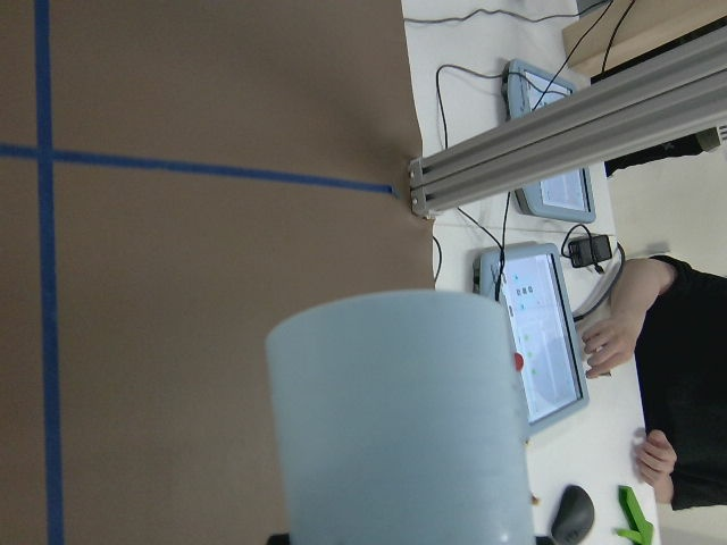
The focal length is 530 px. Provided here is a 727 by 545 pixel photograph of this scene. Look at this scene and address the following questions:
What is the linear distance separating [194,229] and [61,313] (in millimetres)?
123

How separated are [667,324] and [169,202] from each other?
107.9 centimetres

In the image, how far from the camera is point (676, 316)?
3.664 ft

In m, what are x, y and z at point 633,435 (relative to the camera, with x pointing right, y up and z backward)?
(0.547, -0.336, -1.068)

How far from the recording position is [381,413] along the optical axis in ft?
0.393

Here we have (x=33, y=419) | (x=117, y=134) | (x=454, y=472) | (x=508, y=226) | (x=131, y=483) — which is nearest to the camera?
(x=454, y=472)

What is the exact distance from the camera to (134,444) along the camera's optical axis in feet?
1.310

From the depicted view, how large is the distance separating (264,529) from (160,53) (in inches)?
16.70

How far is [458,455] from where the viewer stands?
0.121m

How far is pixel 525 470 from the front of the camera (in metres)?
0.138

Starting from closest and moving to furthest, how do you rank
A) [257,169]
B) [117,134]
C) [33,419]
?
[33,419]
[117,134]
[257,169]

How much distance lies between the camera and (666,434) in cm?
112.8

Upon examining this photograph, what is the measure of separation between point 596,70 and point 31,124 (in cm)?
112.4

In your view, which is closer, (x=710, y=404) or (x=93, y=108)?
(x=93, y=108)

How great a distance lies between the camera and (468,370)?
12.7 centimetres

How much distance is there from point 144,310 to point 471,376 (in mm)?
354

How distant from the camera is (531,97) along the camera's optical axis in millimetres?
965

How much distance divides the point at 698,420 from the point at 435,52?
2.961 ft

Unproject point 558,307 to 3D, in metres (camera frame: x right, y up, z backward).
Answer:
(0.338, -0.064, -0.919)

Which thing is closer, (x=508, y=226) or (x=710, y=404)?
(x=508, y=226)

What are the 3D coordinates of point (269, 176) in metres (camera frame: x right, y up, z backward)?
(-0.092, 0.091, -0.509)

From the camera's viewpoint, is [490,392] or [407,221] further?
[407,221]

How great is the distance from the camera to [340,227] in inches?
21.75
